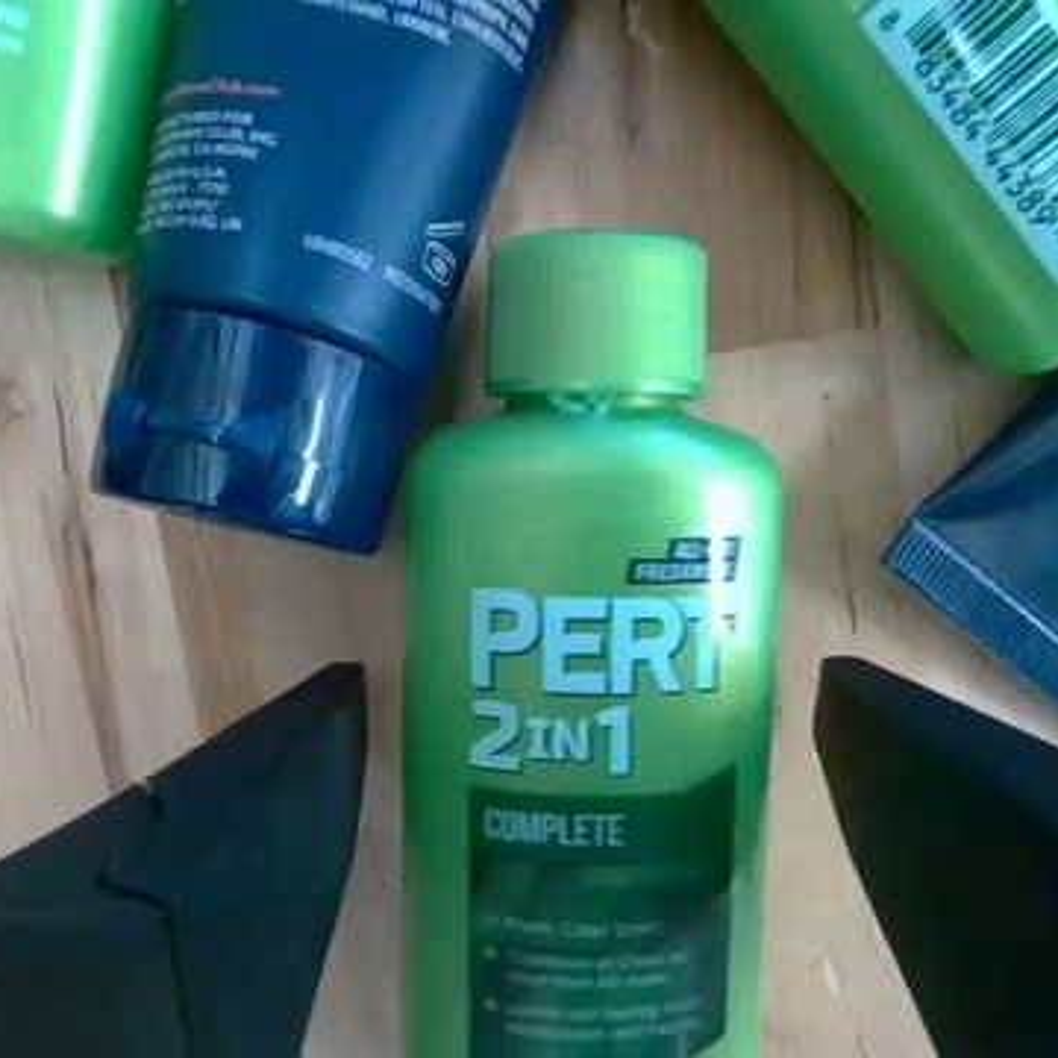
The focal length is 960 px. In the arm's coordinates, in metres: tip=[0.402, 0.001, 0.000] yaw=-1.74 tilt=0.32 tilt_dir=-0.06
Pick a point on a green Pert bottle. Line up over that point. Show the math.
Green Pert bottle: at (595, 504)
Going straight down, the gripper lands at: (610, 690)
Error right in the picture ~ -0.003 m
Error up in the picture ~ 0.022 m
Picture right, in the arm's axes = (cos(yaw), sin(yaw)) = (cos(-1.74), sin(-1.74)) = (-0.168, -0.986)
Picture up, in the arm's axes = (-sin(yaw), cos(yaw)) = (0.986, -0.168)
Move = error right * picture right + error up * picture up = -0.003 * (-0.168, -0.986) + 0.022 * (0.986, -0.168) = (0.022, -0.001) m
Goal = tip + move = (0.402, 0.001) + (0.022, -0.001) = (0.424, 0.000) m
Length of the move = sqrt(0.022**2 + (-0.001)**2) = 0.022 m
Lined up before moving (within 0.02 m)? 0.022 >= 0.02, so no
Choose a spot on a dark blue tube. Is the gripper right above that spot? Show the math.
Dark blue tube: at (345, 101)
Going straight down, the gripper lands at: (610, 690)
Error right in the picture ~ -0.025 m
Error up in the picture ~ 0.058 m
Picture right, in the arm's axes = (cos(yaw), sin(yaw)) = (cos(-1.74), sin(-1.74)) = (-0.168, -0.986)
Picture up, in the arm's axes = (-sin(yaw), cos(yaw)) = (0.986, -0.168)
Move = error right * picture right + error up * picture up = -0.025 * (-0.168, -0.986) + 0.058 * (0.986, -0.168) = (0.061, 0.015) m
Goal = tip + move = (0.402, 0.001) + (0.061, 0.015) = (0.463, 0.016) m
Length of the move = sqrt(0.061**2 + 0.015**2) = 0.063 m
Lined up (within 0.02 m)? 0.063 >= 0.02, so no
